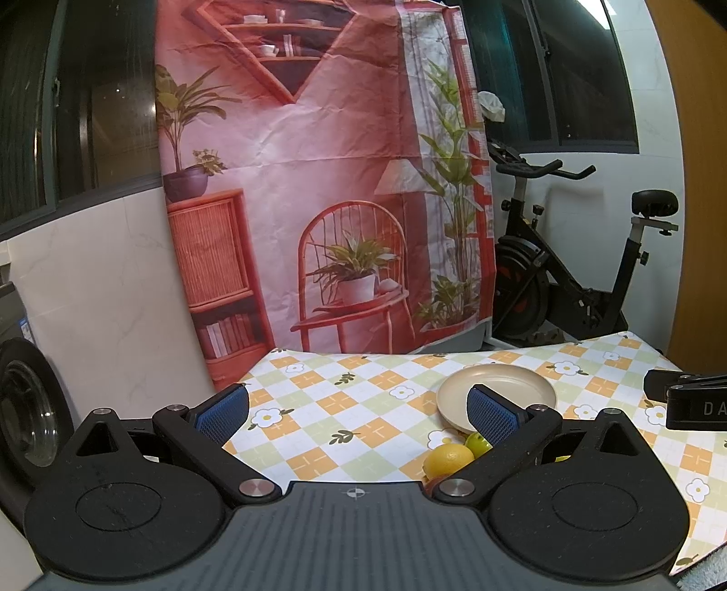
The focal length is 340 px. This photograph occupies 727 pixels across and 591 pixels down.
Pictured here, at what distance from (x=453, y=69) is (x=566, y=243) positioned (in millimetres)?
987

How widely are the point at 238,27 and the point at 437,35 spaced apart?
82.4 cm

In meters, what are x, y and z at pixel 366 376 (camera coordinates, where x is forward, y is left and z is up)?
(0.651, -0.019, -0.133)

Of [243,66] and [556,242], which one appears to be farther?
[556,242]

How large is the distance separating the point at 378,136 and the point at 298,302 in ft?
1.999

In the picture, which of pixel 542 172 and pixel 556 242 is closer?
pixel 542 172

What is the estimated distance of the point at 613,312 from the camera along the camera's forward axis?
1.071 m

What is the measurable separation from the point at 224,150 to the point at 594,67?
169.3cm

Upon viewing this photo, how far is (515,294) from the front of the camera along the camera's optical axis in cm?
147.0

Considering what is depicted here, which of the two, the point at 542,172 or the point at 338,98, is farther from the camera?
the point at 542,172

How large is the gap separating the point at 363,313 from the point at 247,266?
42.9 centimetres

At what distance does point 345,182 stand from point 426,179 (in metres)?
0.347

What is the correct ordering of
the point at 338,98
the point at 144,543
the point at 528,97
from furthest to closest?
the point at 528,97 > the point at 338,98 > the point at 144,543

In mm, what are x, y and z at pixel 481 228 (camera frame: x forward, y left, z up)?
(1367, -540, 339)

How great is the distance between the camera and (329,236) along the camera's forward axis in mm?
1030

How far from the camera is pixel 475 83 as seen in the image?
1179 millimetres

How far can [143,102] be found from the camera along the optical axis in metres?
0.945

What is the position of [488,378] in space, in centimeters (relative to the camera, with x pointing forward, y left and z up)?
(56.4, -23.5, -12.6)

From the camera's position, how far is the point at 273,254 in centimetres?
95.3

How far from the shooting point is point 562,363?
0.575 metres

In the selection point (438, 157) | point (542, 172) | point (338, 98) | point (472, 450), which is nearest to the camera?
point (472, 450)

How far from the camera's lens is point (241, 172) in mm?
844

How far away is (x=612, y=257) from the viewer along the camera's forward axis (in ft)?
4.040
